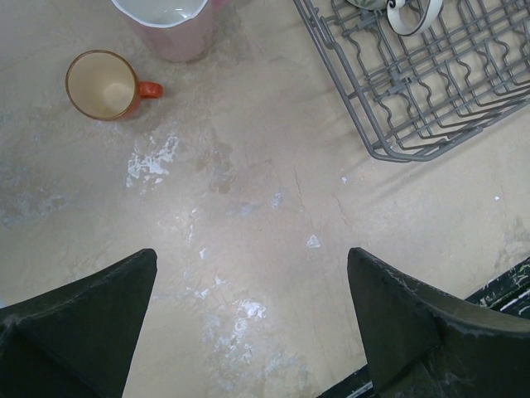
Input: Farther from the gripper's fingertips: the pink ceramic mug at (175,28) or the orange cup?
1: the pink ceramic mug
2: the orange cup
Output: 2
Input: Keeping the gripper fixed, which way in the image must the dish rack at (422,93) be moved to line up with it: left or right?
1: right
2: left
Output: 2
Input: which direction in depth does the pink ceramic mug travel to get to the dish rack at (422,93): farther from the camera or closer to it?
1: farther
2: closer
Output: 1
